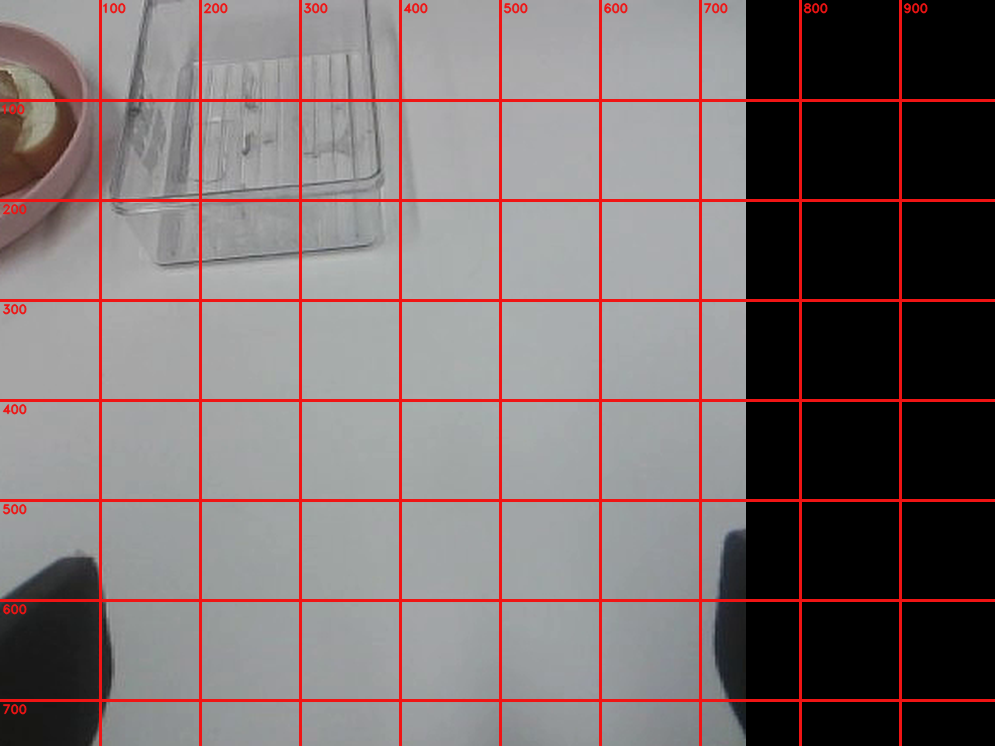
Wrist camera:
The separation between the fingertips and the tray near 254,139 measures 42.7 cm.
